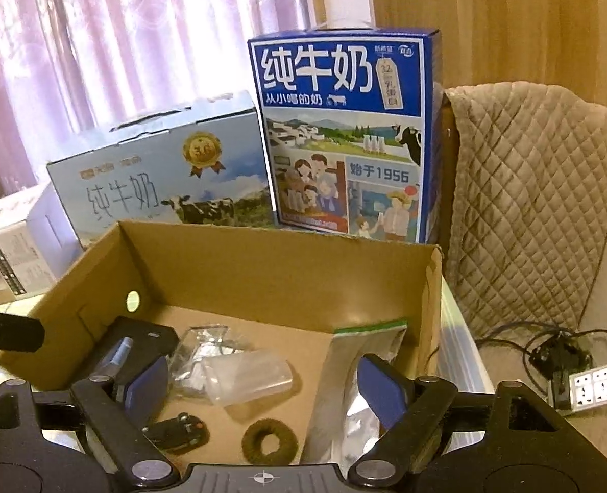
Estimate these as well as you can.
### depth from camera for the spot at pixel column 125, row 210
45.5 centimeters

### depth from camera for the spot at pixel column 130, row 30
110.2 centimeters

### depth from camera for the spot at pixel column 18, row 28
97.6 centimeters

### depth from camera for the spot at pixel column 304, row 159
49.8 centimeters

